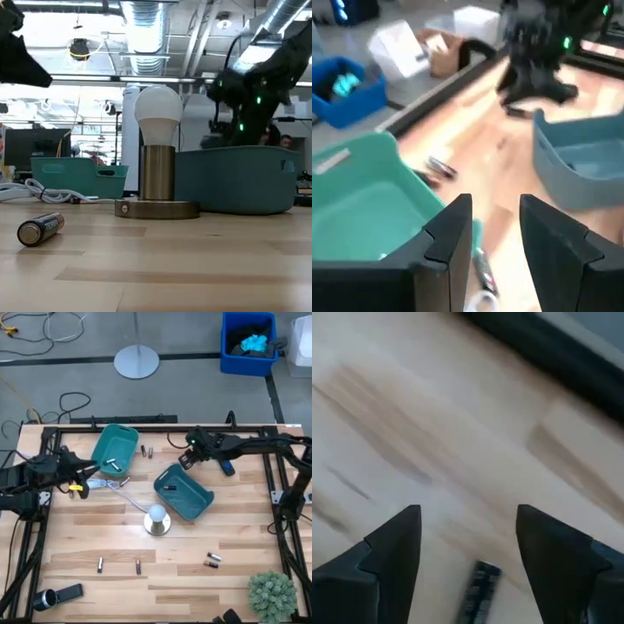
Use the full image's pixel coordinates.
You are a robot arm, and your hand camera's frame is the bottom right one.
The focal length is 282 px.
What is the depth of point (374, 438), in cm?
15.7
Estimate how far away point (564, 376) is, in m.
0.167
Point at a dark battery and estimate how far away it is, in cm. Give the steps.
Position in the image: (478, 589)
Endpoints: (465, 591), (492, 599)
Size in the image = √((492 - 465)² + (599 - 591)²) = 28 px
True size ≈ 1.3 cm
Depth = focal length · true size / size in the image = 282 · 1.3 / 28 = 13.1 cm
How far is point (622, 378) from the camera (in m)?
0.157
